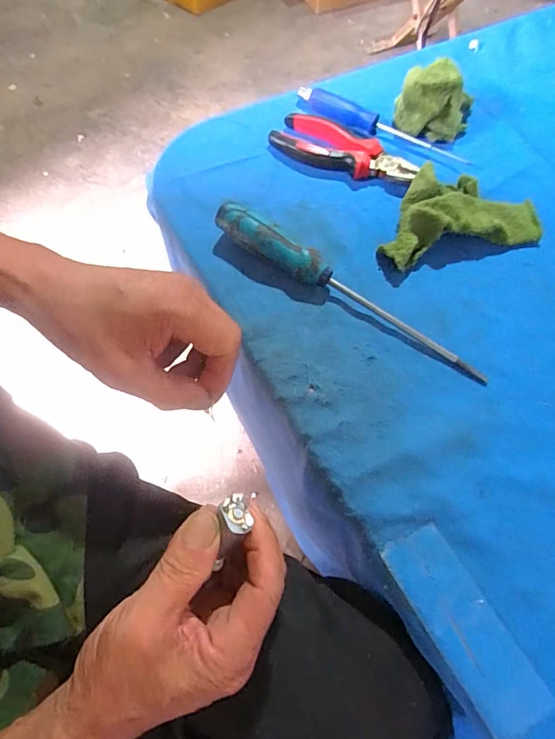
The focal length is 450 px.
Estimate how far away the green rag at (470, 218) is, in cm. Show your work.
Opposite edges: (383, 244), (536, 244)
Physical size across the line of sight ≈ 13.7 cm
Size in pixels = 536 - 383 = 153 px
Depth = focal length × physical size / size in pixels = 450 × 13.7 / 153 = 40.3 cm
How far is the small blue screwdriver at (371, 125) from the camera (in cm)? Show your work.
Opposite edges: (296, 92), (468, 163)
Physical size across the line of sight ≈ 18.9 cm
Size in pixels = √((468 - 296)² + (163 - 92)²) = 186 px
Depth = focal length × physical size / size in pixels = 450 × 18.9 / 186 = 45.7 cm
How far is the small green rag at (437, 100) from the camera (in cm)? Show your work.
Opposite edges: (438, 58), (437, 143)
Physical size across the line of sight ≈ 8.6 cm
Size in pixels = √((438 - 437)² + (143 - 58)²) = 85 px
Depth = focal length × physical size / size in pixels = 450 × 8.6 / 85 = 45.5 cm
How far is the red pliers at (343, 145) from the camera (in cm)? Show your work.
Opposite edges: (272, 131), (414, 177)
Physical size across the line of sight ≈ 14.7 cm
Size in pixels = √((414 - 272)² + (177 - 131)²) = 149 px
Depth = focal length × physical size / size in pixels = 450 × 14.7 / 149 = 44.4 cm
